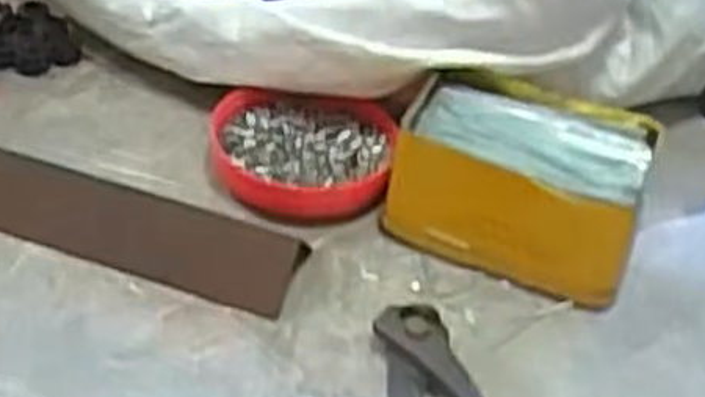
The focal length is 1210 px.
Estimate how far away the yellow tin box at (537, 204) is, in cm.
55.5
